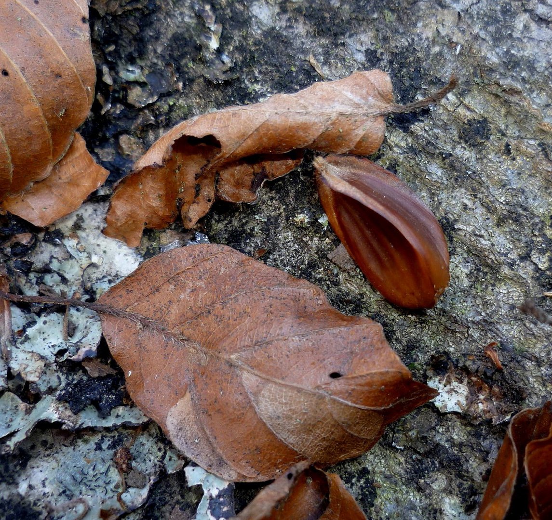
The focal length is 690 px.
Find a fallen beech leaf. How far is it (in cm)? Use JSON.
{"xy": [250, 150], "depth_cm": 7.3}
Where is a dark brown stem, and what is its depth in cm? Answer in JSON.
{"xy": [424, 101], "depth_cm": 7.6}
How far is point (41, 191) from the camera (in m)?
0.074
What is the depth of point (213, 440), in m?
0.068
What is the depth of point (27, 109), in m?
0.068
